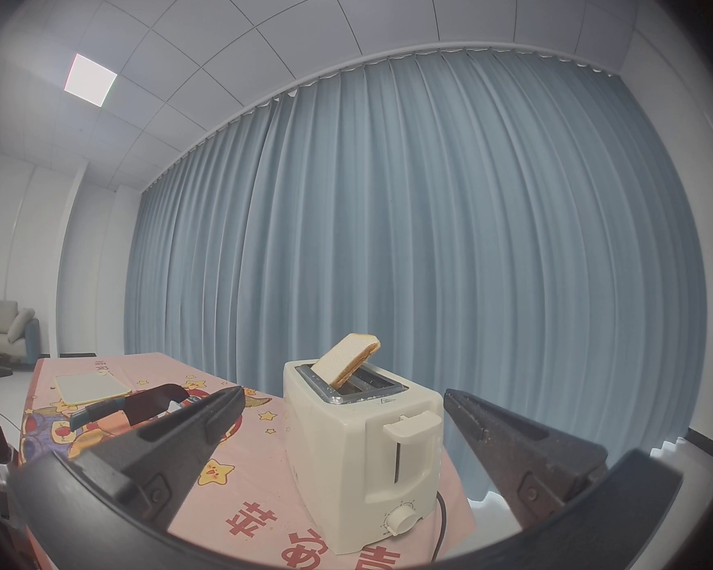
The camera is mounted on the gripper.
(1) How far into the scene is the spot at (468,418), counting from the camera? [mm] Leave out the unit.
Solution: 74
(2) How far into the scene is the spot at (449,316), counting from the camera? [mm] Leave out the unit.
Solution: 876
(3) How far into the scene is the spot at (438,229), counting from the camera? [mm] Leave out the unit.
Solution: 933
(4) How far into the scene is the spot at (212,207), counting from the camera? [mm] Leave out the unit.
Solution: 1492
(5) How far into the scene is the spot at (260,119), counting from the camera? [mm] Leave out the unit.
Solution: 1478
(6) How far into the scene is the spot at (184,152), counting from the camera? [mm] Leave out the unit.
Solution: 1904
